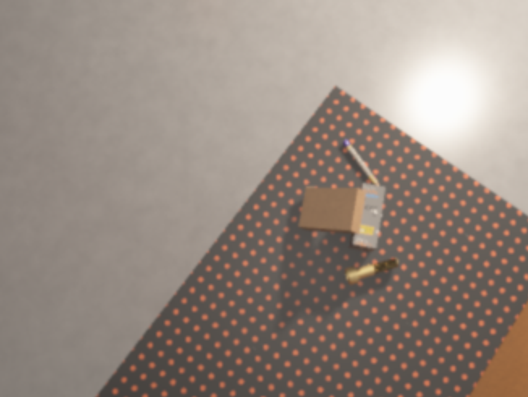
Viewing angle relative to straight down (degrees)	12
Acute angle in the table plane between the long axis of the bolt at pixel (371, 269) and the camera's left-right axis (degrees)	16
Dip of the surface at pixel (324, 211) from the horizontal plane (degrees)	38
